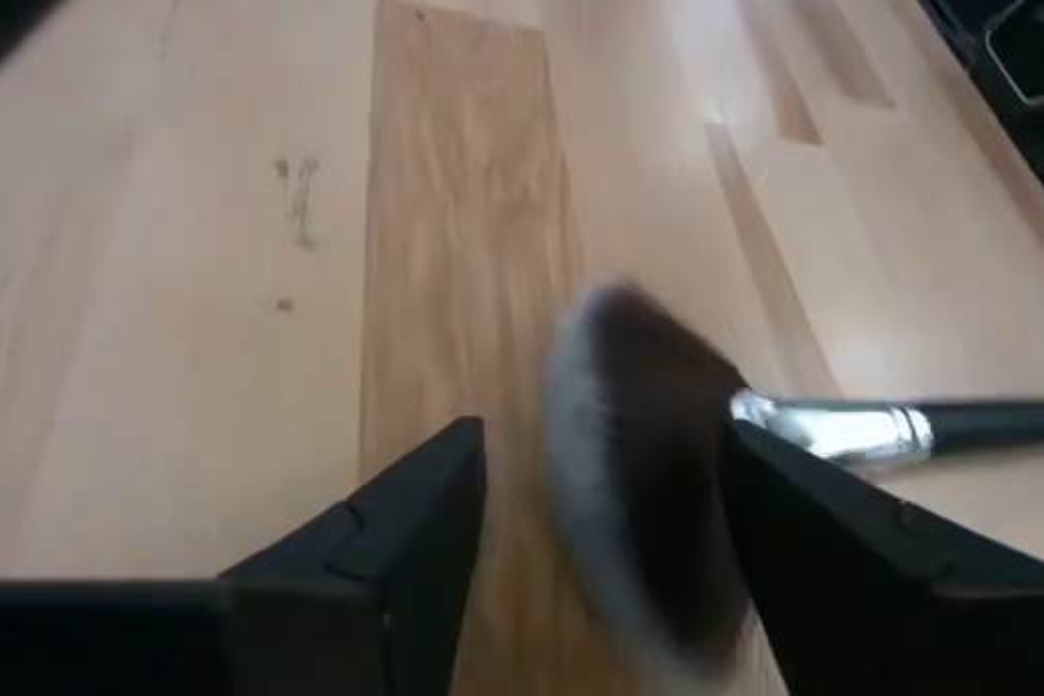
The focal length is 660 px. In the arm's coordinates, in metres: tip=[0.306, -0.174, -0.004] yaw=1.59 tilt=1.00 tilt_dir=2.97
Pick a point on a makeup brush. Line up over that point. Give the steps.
Makeup brush: pixel (947, 431)
Spot straight below the gripper: (599, 459)
Offset right in the image ≈ 0.079 m
Offset up in the image ≈ 0.016 m
Image right, in the arm's axes = (cos(yaw), sin(yaw)) = (cos(1.59), sin(1.59)) = (-0.019, 1.000)
Image up, in the arm's axes = (-sin(yaw), cos(yaw)) = (-1.000, -0.019)
Move = offset right * image right + offset up * image up = 0.079 * (-0.019, 1.000) + 0.016 * (-1.000, -0.019) = (-0.018, 0.079) m
Goal = tip + move = (0.306, -0.174) + (-0.018, 0.079) = (0.288, -0.095) m
Length of the move = sqrt((-0.018)^2 + 0.079^2) = 0.081 m
Already lined up (within 0.02 m)? 0.081 >= 0.02, so no
